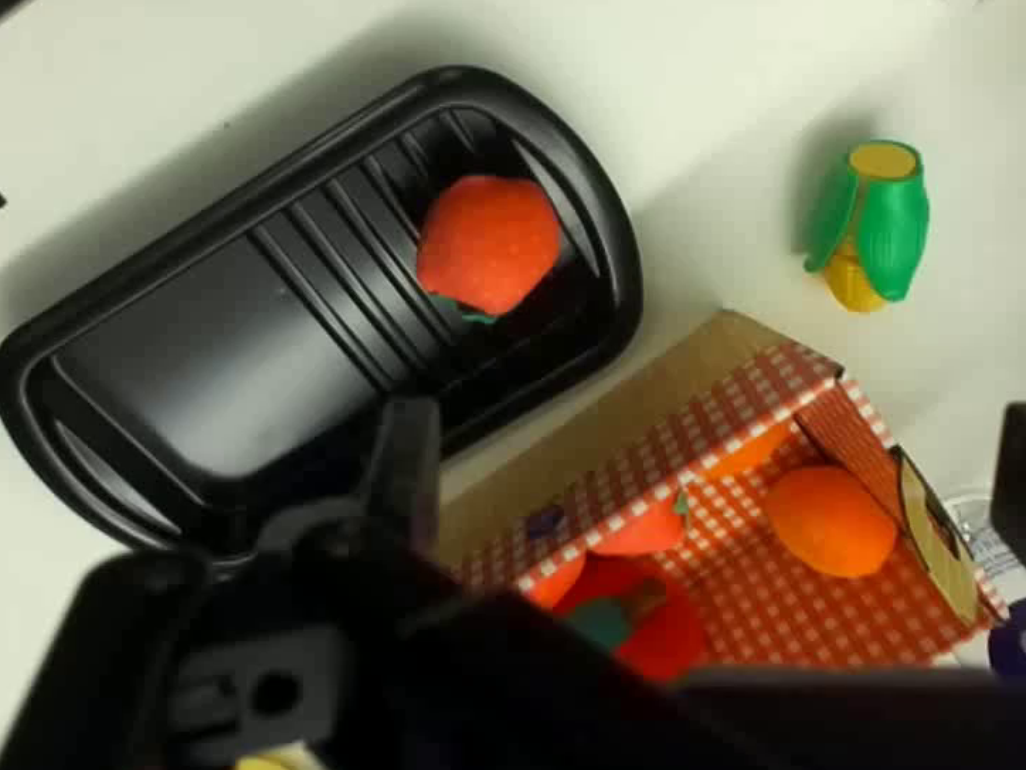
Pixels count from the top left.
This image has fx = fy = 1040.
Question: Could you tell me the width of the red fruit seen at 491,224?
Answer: About 5.1 centimeters.

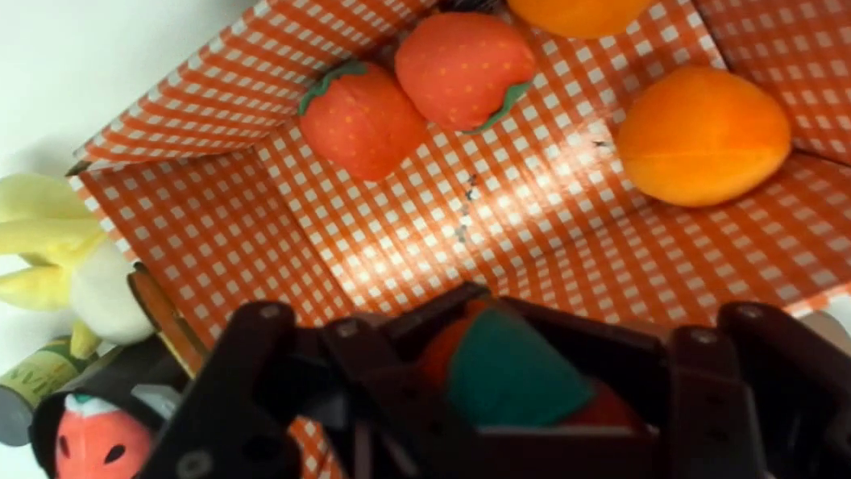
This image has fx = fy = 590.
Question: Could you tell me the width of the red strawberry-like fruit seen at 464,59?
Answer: About 5.0 centimeters.

